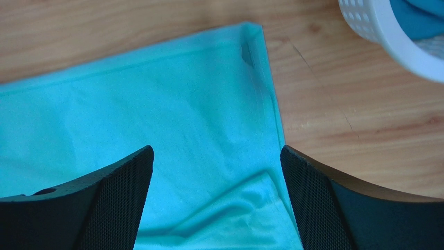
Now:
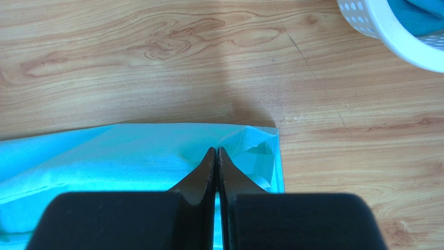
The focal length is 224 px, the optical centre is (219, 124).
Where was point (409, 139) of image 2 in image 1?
[417, 138]
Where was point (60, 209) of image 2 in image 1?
on the gripper
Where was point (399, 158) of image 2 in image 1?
[408, 158]
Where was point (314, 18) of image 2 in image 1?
[317, 26]
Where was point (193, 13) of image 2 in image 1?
[195, 28]
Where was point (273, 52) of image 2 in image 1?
[277, 62]
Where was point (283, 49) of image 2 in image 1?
[287, 58]
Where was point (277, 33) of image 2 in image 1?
[280, 43]
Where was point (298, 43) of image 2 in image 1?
[302, 52]
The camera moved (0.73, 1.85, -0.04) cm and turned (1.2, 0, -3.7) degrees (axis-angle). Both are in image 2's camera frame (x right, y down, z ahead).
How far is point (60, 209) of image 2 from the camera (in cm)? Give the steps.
Same point in image 1: it moves with the camera, so can't triangulate
Depth by eye ~ 3.2 cm
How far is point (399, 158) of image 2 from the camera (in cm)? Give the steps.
Same point in image 1: (408, 158)
Lens distortion: small
Corrected for the turn = (408, 158) rotated by (-1.2, 0, 3.7) degrees = (406, 175)
Disparity in y = 175 - 158 = 17 px
Pixels from centre = 175 - 124 = 51 px
Depth = (focal length * move down - pixels from centre * move ahead) / disparity = (224 * 1.85 - 51 * (-0.04)) / 17 = (414.4 - (-2.04)) / 17 = 416.44 / 17 = 24.5 cm
